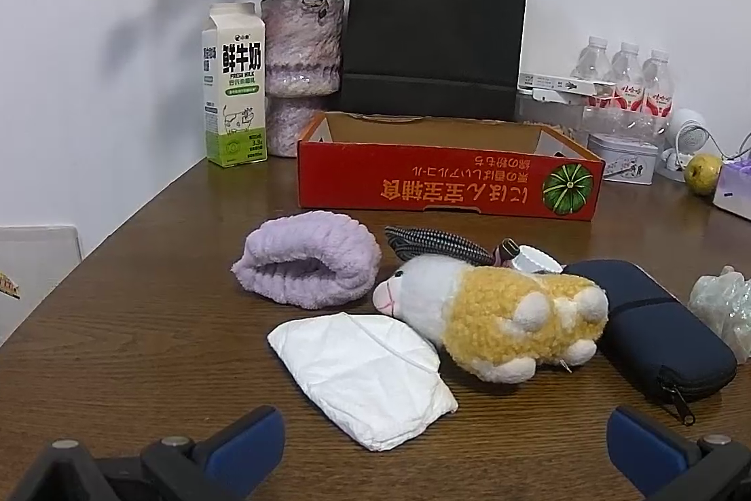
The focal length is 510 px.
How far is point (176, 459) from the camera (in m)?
0.083
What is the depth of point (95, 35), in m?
0.651
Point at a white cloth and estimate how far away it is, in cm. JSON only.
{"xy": [367, 370], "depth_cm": 25.9}
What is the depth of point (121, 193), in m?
0.791
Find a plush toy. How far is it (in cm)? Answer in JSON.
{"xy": [500, 321], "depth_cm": 24.6}
